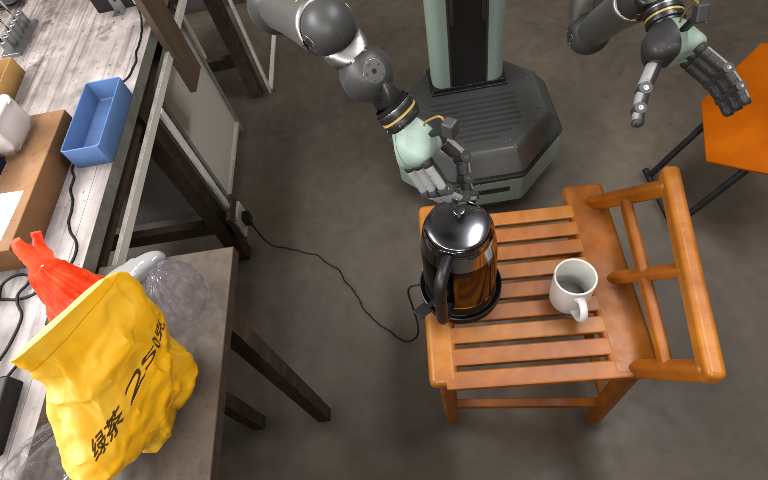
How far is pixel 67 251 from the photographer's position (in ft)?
2.861

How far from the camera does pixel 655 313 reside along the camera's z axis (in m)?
0.889

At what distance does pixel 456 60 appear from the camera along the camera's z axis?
1.540m

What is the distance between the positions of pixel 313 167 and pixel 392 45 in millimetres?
740

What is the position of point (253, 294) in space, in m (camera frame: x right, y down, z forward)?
(-0.432, 0.180, 1.647)

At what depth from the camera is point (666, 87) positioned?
1.843m

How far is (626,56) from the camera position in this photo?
1.960 metres

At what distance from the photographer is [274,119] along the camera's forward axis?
208.8 cm

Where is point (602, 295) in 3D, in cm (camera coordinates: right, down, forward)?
(44.8, 11.4, 102.0)

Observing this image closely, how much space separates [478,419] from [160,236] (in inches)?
43.77

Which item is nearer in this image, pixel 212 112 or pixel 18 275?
pixel 18 275

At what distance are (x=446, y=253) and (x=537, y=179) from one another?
991 millimetres

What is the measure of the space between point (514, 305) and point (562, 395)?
0.449 m

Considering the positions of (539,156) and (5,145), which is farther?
(539,156)

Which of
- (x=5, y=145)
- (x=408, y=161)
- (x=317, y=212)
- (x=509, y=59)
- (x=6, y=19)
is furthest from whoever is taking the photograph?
(x=509, y=59)

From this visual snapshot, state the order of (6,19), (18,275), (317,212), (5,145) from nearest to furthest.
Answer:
(18,275) < (5,145) < (6,19) < (317,212)

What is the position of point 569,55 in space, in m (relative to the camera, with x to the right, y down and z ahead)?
(0.751, -0.747, 2.014)

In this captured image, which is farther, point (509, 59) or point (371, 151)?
point (509, 59)

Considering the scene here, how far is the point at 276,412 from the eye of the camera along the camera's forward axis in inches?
56.07

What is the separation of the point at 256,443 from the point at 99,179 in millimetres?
830

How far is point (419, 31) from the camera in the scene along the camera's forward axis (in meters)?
2.250

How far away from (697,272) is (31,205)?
1.140 metres

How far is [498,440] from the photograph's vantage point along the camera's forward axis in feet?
4.242
